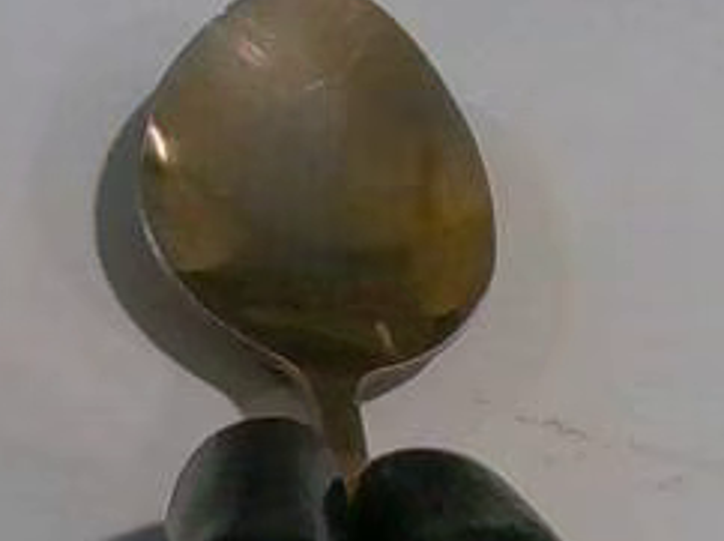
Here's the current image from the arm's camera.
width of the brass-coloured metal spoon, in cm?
Looks like 4.1 cm.
